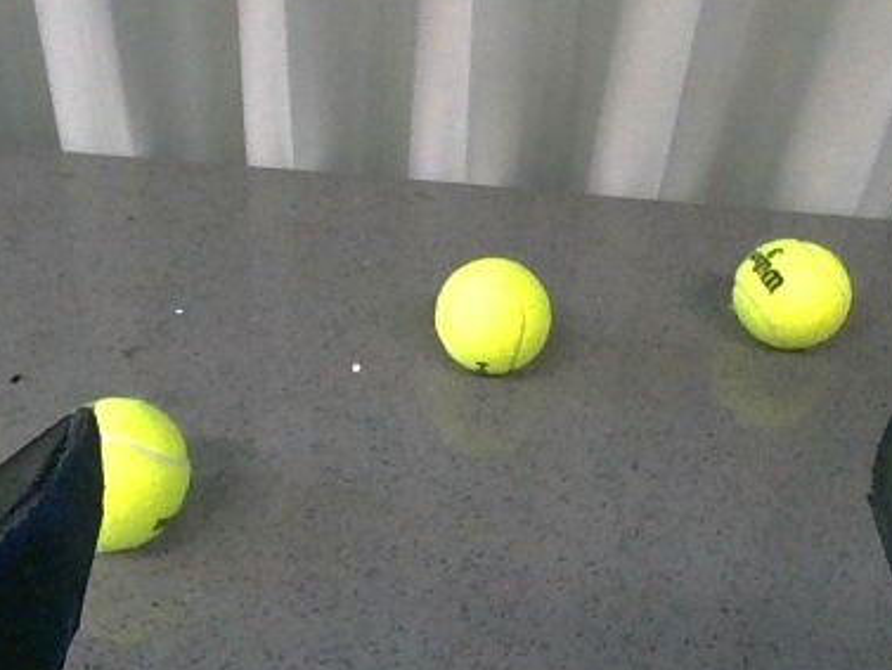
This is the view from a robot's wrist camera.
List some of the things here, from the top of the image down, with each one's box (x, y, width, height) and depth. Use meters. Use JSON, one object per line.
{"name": "yellow tennis ball", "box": [731, 239, 121, 111], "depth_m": 0.565}
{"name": "yellow tennis ball", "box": [435, 258, 116, 116], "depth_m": 0.534}
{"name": "yellow tennis ball", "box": [92, 398, 100, 156], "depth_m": 0.419}

